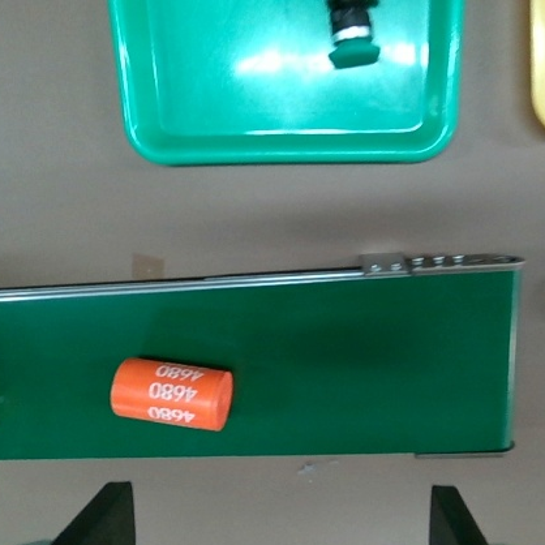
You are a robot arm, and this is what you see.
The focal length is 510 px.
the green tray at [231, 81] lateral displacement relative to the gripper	Left by 0.056 m
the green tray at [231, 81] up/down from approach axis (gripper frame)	Up by 0.214 m
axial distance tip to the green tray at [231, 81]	0.254 m
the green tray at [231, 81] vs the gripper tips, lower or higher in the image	Higher
